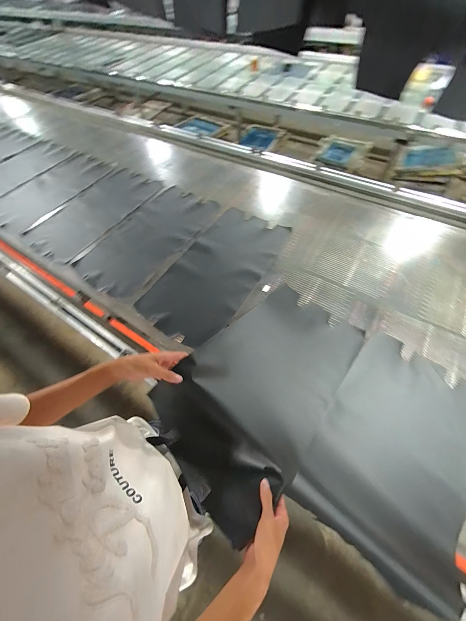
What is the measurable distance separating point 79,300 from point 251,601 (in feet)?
3.285

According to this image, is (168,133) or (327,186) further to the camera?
(168,133)

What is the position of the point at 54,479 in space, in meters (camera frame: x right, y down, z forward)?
(-0.206, 0.194, 0.259)

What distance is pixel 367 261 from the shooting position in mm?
913

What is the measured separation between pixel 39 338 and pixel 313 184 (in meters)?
2.296

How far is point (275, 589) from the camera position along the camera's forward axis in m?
1.026

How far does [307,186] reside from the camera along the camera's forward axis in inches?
47.60

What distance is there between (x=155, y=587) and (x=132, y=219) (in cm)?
117.3

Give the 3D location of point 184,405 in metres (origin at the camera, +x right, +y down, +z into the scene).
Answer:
(-0.115, 0.224, 0.534)

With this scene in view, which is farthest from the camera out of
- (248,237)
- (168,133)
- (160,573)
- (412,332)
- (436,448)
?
(168,133)

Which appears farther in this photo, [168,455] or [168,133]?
[168,133]

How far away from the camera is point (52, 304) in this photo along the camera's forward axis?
0.841 m

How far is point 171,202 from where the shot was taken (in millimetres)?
1152

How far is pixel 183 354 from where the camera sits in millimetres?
528

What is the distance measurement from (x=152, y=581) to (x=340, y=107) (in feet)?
8.505

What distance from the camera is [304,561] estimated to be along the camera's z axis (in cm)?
104.8

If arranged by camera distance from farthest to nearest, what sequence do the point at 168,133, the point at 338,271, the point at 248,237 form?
the point at 168,133 → the point at 248,237 → the point at 338,271

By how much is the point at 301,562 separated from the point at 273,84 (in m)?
3.259

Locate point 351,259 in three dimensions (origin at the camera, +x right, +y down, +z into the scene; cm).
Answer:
(48.6, -20.9, 92.4)

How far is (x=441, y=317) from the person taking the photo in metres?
0.771

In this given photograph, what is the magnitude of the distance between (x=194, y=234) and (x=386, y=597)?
1.732 m

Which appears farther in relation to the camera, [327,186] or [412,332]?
[327,186]

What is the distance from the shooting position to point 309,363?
72.4 centimetres
